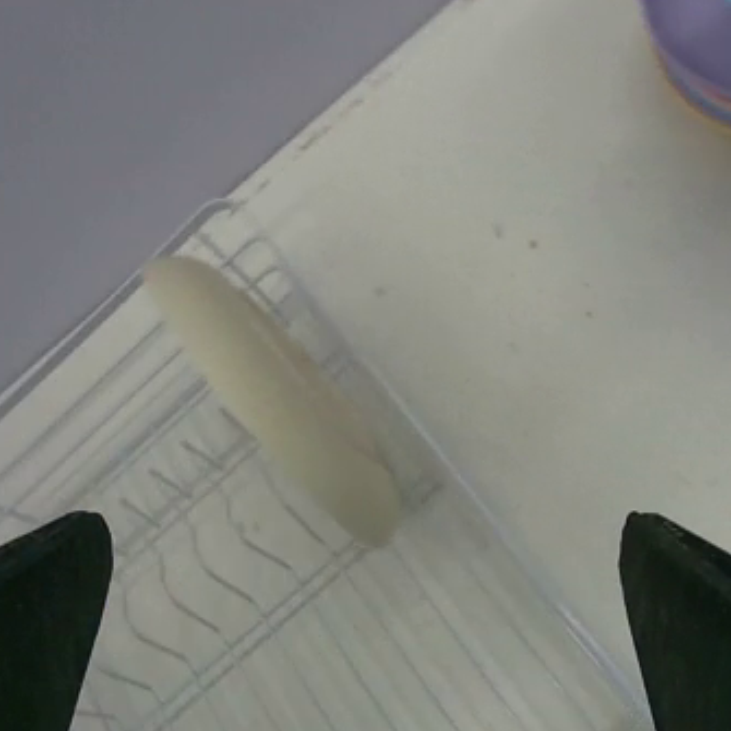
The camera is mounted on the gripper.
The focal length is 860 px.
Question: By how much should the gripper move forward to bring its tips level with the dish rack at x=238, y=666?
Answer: 0.148 m

